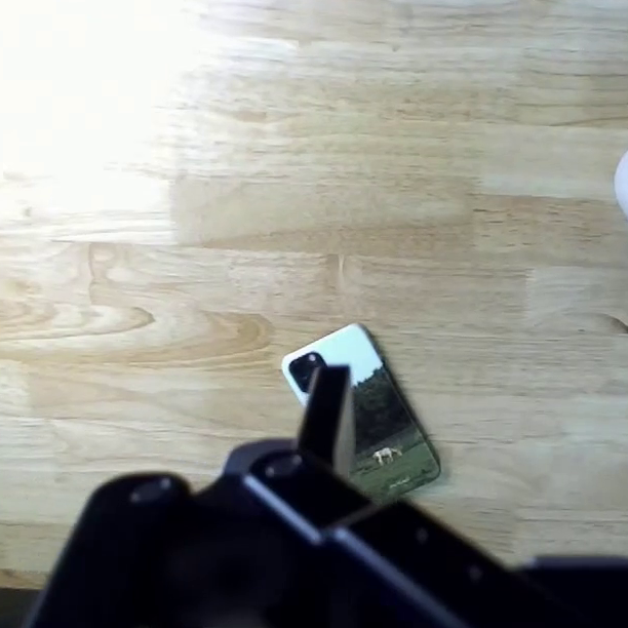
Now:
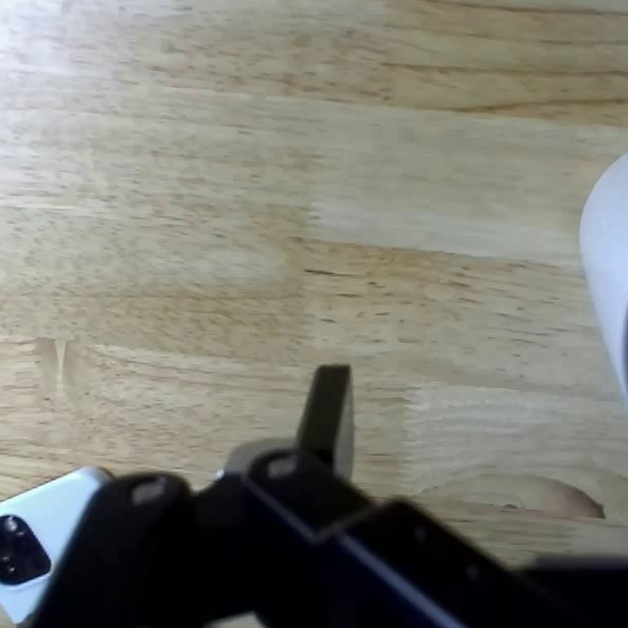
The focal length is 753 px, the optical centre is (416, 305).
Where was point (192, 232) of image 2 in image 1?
[415, 193]
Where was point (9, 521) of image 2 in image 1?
[311, 356]
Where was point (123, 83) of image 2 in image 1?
[383, 119]
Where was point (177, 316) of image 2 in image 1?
[405, 238]
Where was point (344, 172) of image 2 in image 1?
[495, 159]
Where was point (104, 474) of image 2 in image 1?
[362, 327]
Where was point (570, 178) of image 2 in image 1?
[608, 156]
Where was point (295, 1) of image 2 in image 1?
[471, 75]
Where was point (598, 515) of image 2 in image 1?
[627, 332]
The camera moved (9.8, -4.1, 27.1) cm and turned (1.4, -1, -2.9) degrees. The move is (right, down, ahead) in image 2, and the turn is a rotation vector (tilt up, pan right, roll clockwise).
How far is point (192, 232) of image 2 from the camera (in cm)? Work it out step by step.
Same point in image 1: (415, 193)
Lens distortion: small
With the camera's turn undone = (415, 193) rotated by (-1.4, 1, 2.9) degrees = (433, 212)
Disparity in x = 433 - 192 = 241 px
Pixels from centre = 433 - 416 = 17 px
Depth = (focal length * move right - pixels from centre * move ahead) / disparity = (753 * 9.8 - 17 * 27.1) / 241 = (7379.4 - 460.7) / 241 = 6918.7 / 241 = 28.7 cm
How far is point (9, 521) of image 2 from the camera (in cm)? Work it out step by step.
Same point in image 1: (311, 356)
Lens distortion: small
With the camera's turn undone = (311, 356) rotated by (-1.4, 1, 2.9) degrees = (321, 369)
Disparity in x = 321 - 9 = 312 px
Pixels from centre = 321 - 416 = -95 px
Depth = (focal length * move right - pixels from centre * move ahead) / disparity = (753 * 9.8 - (-95) * 27.1) / 312 = (7379.4 - (-2574.5)) / 312 = 9953.9 / 312 = 31.9 cm
